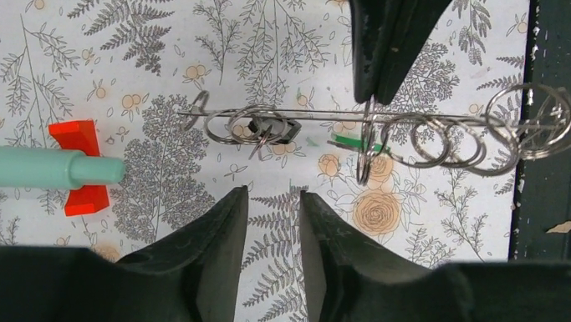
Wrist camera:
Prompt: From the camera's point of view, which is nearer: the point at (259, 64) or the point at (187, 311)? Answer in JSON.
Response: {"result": "point at (187, 311)"}

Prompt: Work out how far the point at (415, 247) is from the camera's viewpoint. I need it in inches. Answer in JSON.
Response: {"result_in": 12.2}

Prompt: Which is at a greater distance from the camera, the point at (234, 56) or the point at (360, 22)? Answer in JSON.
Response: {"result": "point at (234, 56)"}

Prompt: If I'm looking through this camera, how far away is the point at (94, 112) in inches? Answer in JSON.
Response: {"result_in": 11.7}

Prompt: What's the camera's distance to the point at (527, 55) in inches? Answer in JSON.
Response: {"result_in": 11.4}

